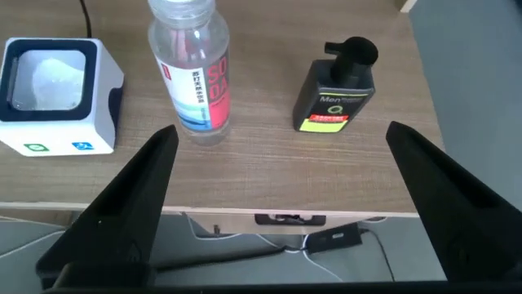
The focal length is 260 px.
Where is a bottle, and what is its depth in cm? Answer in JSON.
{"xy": [338, 90], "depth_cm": 25.6}
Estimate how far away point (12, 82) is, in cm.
26.0
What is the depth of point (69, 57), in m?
0.28
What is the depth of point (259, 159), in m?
0.33
